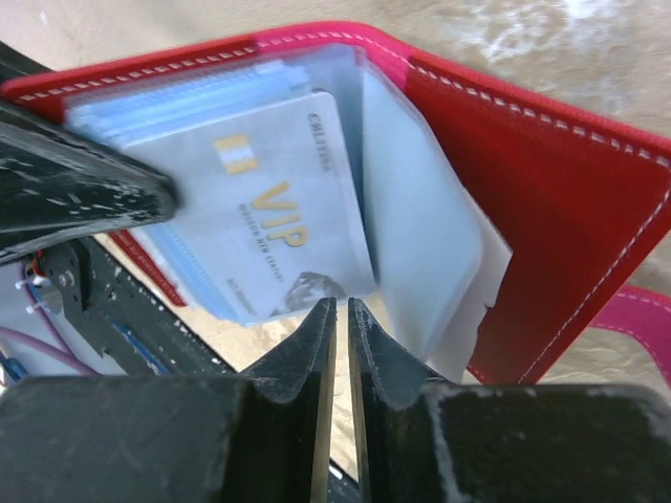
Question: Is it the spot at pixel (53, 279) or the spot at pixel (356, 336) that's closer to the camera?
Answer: The spot at pixel (356, 336).

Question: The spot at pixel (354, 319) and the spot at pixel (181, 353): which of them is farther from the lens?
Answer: The spot at pixel (181, 353).

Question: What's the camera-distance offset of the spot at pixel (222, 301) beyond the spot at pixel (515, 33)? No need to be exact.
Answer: 35 millimeters.

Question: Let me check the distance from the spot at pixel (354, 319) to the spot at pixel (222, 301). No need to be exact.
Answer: 54 millimeters.

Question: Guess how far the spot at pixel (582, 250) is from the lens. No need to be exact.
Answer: 99 millimeters.

